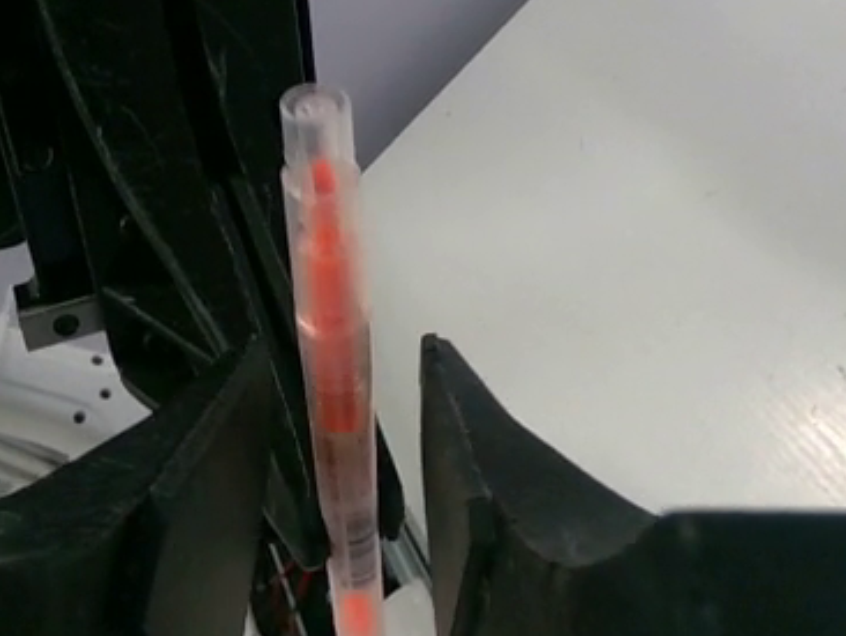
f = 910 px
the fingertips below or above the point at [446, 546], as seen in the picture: above
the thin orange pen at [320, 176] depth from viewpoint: 4.1 inches
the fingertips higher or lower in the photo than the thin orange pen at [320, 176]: lower
